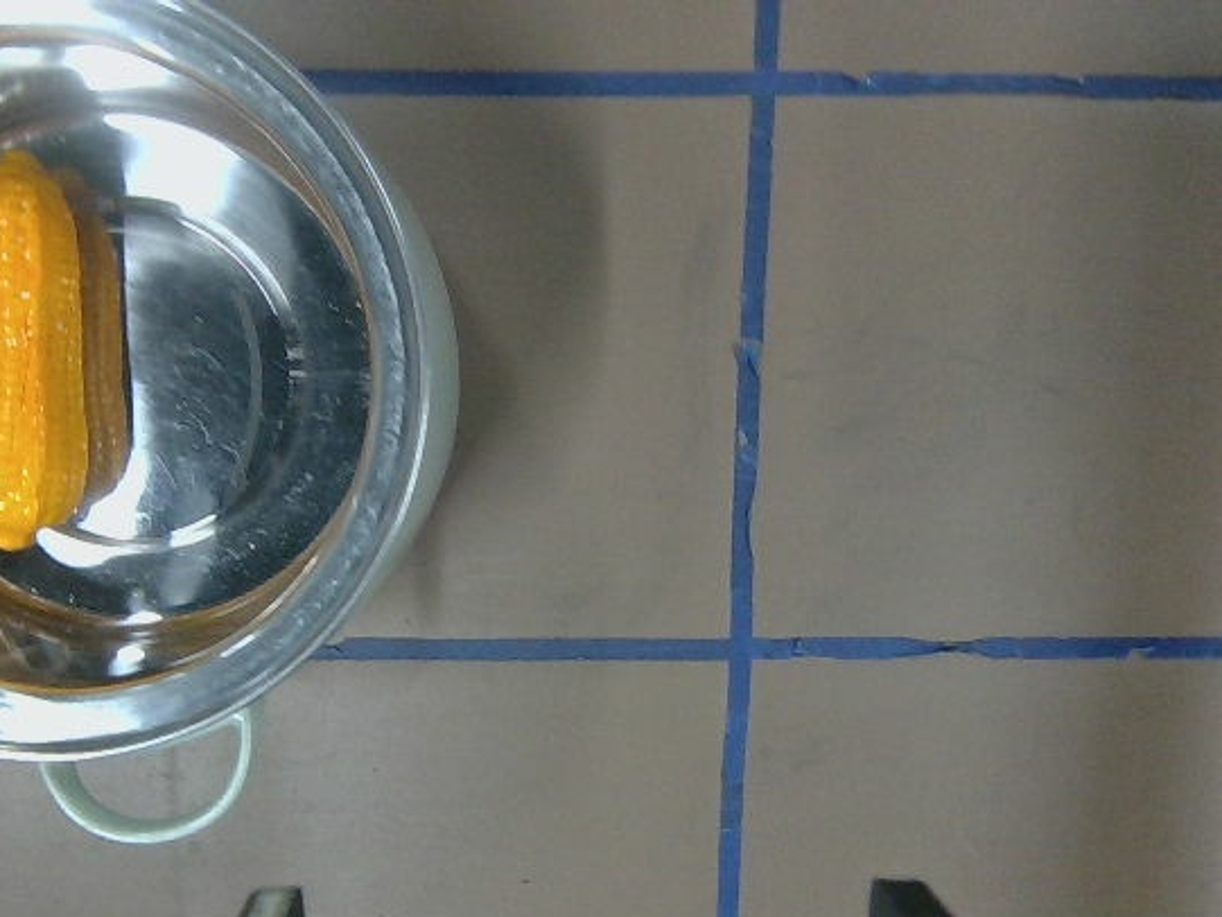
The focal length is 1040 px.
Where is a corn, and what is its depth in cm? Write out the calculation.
Pixel: (14, 439)
Opposite edges: (13, 152), (13, 549)
Size in the image = 549 − 152 = 397 px
Actual size ≈ 13.6 cm
Distance from the camera = focal length × actual size / size in the image = 1040 × 13.6 / 397 = 35.6 cm
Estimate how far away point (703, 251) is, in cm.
43.3
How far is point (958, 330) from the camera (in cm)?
43.8
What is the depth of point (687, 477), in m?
0.447
